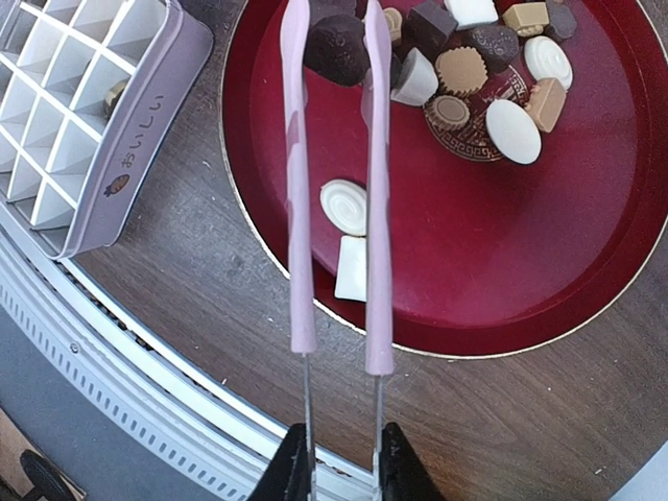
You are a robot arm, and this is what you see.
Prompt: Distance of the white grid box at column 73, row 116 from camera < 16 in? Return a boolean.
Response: True

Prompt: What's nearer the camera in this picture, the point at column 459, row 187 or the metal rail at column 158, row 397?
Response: The point at column 459, row 187.

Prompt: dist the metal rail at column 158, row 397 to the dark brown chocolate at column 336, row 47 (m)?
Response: 0.289 m.

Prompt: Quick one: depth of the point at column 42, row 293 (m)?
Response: 0.252 m.

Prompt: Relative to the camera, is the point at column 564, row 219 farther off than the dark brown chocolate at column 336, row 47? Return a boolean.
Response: True

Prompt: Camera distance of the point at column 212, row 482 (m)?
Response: 0.268 m.

